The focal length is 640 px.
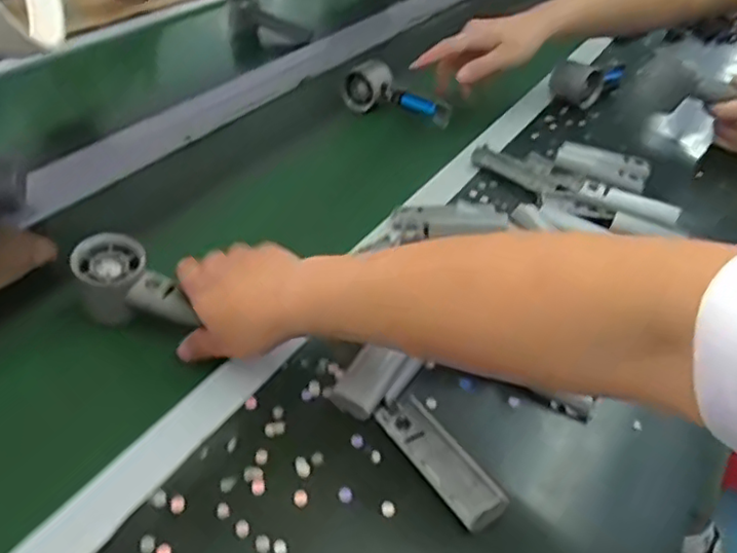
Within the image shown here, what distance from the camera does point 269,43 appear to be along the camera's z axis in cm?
124.5

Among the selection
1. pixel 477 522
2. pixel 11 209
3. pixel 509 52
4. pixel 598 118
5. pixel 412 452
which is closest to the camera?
pixel 477 522

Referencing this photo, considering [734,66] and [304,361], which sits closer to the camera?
[304,361]

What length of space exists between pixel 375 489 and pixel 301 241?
3.004 ft

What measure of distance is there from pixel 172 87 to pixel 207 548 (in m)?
1.24

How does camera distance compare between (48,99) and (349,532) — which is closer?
(349,532)

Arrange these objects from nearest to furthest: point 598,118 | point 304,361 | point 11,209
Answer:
point 304,361, point 11,209, point 598,118

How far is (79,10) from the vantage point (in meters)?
1.49

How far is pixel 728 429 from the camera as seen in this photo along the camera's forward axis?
292 mm

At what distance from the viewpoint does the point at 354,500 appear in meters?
0.42

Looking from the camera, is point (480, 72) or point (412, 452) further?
point (480, 72)

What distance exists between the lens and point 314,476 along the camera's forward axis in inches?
16.94

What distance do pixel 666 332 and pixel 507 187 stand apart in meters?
0.46

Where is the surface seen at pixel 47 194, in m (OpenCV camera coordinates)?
(-0.743, -0.189, 1.492)

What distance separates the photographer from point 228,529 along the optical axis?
400mm

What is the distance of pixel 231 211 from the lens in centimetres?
128.7

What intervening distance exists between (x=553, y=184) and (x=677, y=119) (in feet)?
0.88

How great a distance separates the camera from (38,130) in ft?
5.07

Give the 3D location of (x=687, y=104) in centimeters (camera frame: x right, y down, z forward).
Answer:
(41.7, -22.5, 84.1)

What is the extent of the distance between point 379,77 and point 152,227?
603mm

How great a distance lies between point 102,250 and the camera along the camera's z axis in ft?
1.80

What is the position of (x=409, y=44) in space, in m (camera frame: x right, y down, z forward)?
(0.080, -0.454, 1.263)

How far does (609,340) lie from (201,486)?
27.2 cm
